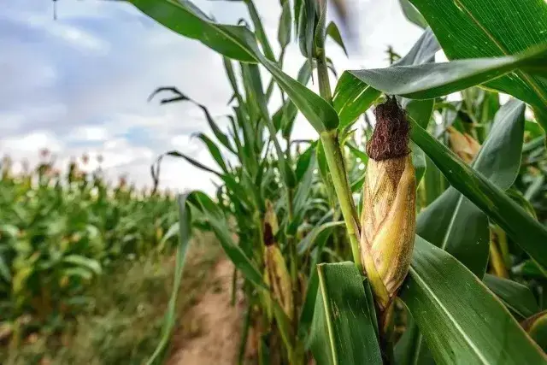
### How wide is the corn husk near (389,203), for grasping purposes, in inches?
Approximately 2.4 inches.

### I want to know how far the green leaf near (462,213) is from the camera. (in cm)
Estimated at 86.7 centimetres.

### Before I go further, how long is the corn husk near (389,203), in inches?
I make the corn husk near (389,203) about 9.8 inches.

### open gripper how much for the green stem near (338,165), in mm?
20 millimetres

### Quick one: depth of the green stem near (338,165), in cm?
Looks like 73.5 centimetres.

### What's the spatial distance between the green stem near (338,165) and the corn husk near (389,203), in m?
Estimated: 0.105 metres.

